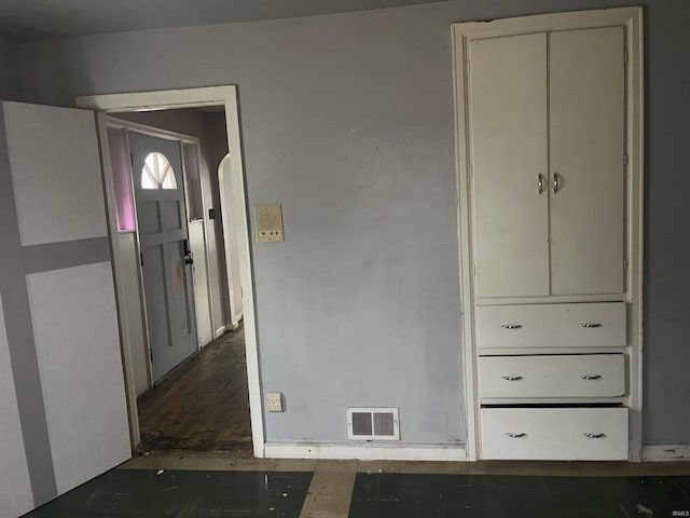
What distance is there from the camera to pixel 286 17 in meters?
2.51

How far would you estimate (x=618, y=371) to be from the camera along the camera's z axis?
2.48 m

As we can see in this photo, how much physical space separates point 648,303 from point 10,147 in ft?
10.5

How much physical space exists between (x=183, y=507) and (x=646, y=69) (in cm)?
307

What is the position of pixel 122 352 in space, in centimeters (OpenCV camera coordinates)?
(-129, 54, 284)

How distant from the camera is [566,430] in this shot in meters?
2.51

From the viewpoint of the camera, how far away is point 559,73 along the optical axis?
2.35 m

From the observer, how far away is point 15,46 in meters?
2.69

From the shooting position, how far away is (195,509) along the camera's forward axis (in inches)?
93.7

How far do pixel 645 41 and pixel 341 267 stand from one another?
1.83 metres

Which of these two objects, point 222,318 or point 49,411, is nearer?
point 49,411

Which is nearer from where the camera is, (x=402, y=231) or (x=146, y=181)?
(x=402, y=231)

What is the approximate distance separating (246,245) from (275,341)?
1.84ft

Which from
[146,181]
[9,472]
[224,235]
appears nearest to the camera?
[9,472]

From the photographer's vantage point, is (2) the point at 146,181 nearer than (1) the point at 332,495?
No

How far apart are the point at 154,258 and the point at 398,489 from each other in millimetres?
2715

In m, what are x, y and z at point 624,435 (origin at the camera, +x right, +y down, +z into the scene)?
(1.42, 0.89, 2.49)

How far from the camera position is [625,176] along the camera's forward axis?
2.38m

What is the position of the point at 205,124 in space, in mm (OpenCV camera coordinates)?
(-1480, -1423, 5203)

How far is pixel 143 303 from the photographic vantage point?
3.82 metres

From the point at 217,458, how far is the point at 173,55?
2256 millimetres

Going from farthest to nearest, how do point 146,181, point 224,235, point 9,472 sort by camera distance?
point 224,235 → point 146,181 → point 9,472

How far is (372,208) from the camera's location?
8.53ft
